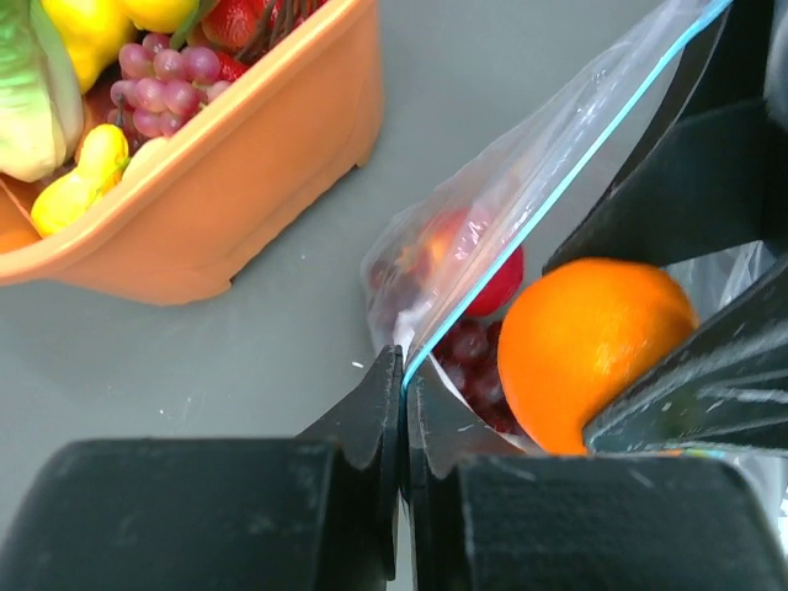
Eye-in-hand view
What is the projected distance from the fingertips to the red fruit at (x=230, y=64) along the approach direction?
Approximately 21.1 centimeters

Left or right: which way must the jaws travel to line up with the orange?
Right

Estimate the left/right move needed to align the gripper with the red fruit at (x=230, y=64).
Left 10.6 centimeters

Distance the end effector must still advance to draw level with the orange?
Approximately 0.9 centimeters

